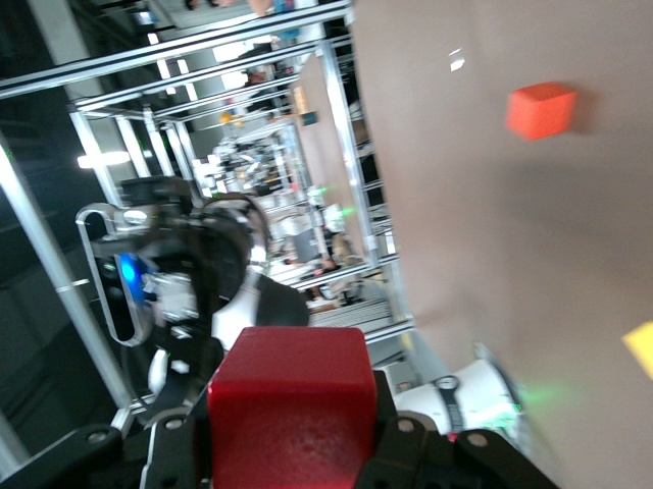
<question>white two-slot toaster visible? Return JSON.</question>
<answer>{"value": false}</answer>
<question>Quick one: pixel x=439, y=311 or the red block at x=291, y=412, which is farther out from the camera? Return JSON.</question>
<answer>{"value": "pixel x=439, y=311"}</answer>
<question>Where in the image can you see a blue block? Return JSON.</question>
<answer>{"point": null}</answer>
